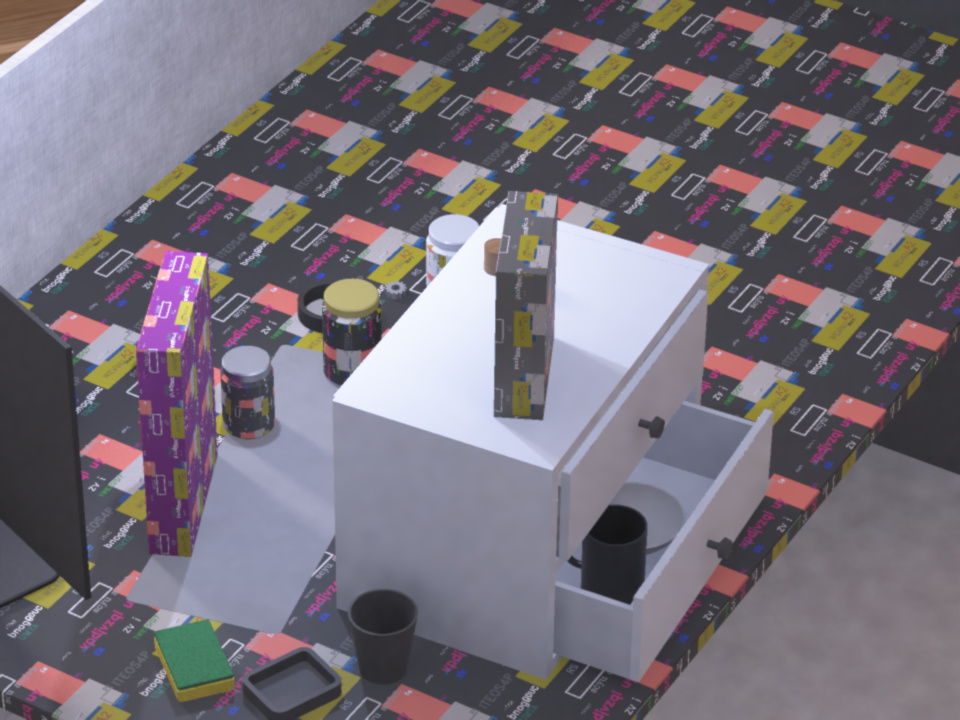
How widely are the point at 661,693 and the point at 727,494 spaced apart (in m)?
0.265

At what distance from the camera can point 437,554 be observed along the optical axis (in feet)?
13.492

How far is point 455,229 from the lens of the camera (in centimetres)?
472.0

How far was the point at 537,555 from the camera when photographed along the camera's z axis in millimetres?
4036

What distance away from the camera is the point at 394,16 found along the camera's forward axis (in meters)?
5.350

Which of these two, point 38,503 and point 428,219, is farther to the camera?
point 428,219

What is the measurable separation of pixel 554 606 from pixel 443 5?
5.066 feet

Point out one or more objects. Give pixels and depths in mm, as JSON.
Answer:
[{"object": "tray", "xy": [292, 685], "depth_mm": 4130}, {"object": "jar", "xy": [247, 392], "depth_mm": 4455}]

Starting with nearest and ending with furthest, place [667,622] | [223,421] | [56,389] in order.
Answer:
[56,389] < [667,622] < [223,421]

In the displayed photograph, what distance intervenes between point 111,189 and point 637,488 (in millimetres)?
1097

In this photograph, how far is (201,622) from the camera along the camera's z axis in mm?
4185

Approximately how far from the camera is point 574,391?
13.345ft

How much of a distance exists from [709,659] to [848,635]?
0.761 ft

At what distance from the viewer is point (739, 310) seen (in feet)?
15.573

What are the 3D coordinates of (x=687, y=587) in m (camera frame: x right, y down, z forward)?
(0.254, 0.278, 4.192)

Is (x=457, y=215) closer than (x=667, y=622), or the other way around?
(x=667, y=622)

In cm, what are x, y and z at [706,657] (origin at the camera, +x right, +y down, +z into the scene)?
(35.8, 47.0, 541.6)

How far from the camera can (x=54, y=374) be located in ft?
12.677
